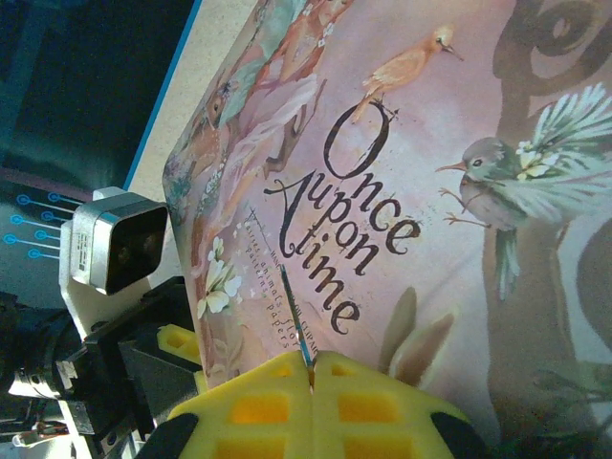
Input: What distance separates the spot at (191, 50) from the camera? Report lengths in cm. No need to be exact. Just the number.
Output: 56
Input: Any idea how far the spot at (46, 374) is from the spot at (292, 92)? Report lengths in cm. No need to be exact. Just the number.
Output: 20
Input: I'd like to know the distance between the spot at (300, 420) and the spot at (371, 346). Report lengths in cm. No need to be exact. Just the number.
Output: 4
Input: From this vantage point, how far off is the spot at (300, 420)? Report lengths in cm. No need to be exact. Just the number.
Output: 6
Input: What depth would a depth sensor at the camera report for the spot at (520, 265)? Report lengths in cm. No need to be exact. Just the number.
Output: 8
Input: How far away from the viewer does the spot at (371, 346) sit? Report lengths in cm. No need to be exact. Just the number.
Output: 10
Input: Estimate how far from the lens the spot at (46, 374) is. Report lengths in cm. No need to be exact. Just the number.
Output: 21
